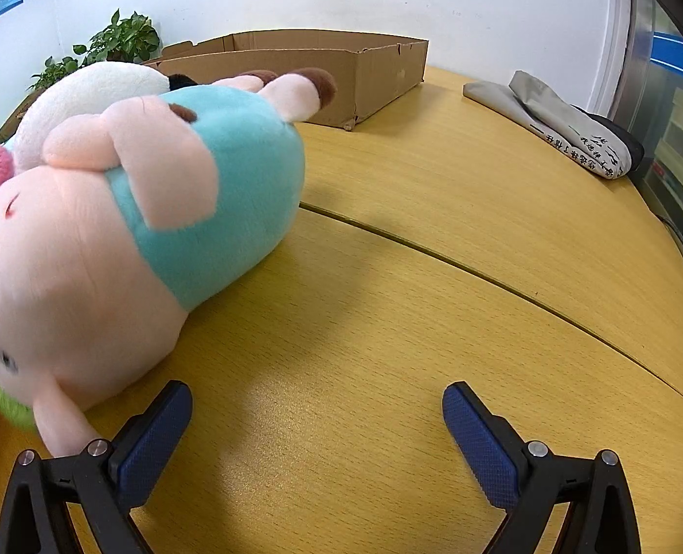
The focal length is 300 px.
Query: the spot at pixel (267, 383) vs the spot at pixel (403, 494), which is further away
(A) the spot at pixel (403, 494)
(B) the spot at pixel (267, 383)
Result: (B) the spot at pixel (267, 383)
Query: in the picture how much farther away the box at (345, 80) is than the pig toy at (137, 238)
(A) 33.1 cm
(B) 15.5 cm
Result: (B) 15.5 cm
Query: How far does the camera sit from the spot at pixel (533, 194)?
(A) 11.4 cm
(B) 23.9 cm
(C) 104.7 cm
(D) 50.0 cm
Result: (B) 23.9 cm
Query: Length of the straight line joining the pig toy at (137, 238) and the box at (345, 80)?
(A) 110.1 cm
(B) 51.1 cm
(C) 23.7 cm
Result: (C) 23.7 cm
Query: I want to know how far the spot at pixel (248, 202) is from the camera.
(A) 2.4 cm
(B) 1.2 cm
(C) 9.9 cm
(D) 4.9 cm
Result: (C) 9.9 cm
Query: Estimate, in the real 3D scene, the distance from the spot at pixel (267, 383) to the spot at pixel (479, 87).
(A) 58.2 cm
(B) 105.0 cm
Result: (A) 58.2 cm
